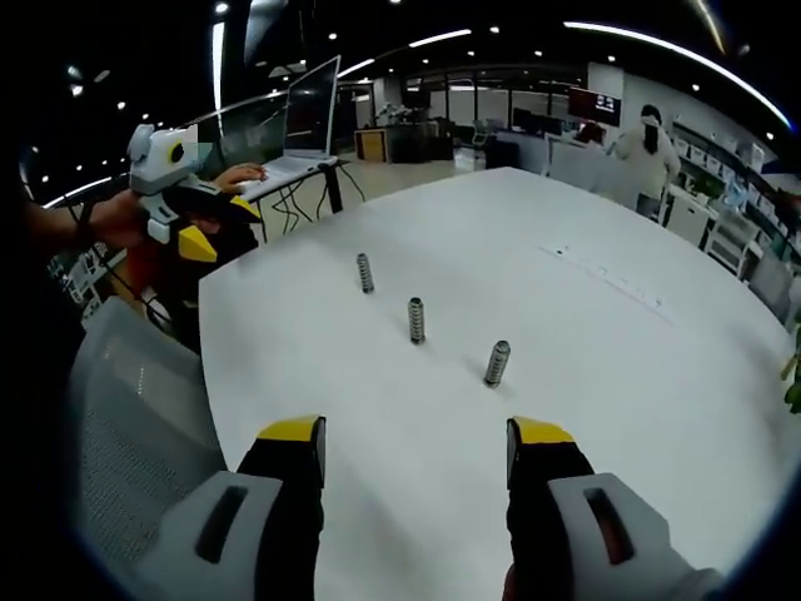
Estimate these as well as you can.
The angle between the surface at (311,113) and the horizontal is 78°.
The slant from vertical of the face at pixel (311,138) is 12°.
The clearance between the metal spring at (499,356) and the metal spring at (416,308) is 8cm.
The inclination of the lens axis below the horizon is 40°.
